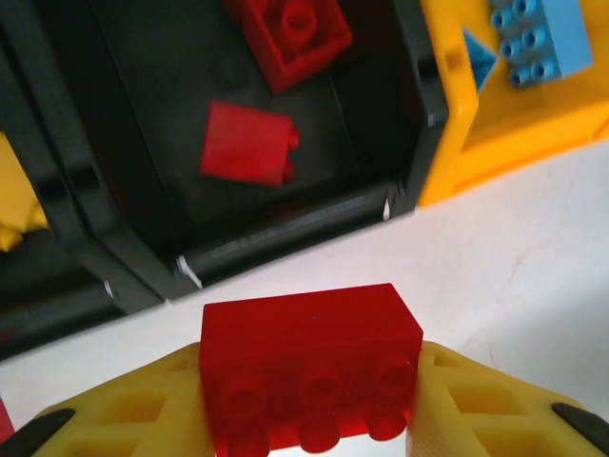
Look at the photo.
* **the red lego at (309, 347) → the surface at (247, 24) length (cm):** 14
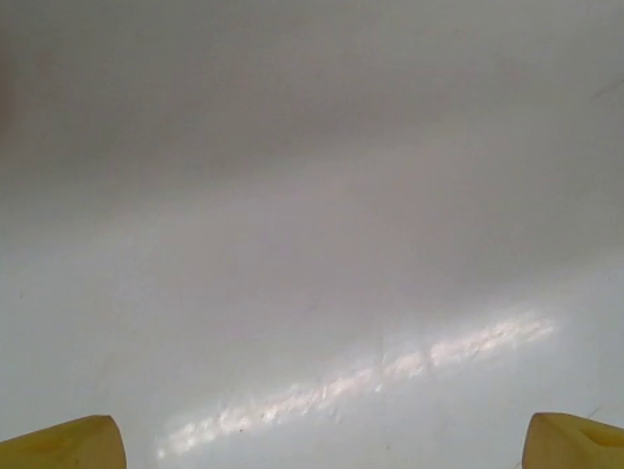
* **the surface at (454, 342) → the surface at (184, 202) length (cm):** 12
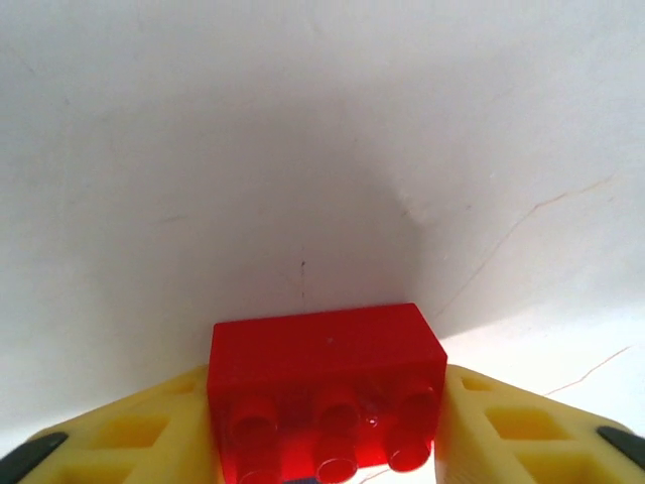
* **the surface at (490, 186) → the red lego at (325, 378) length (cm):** 6
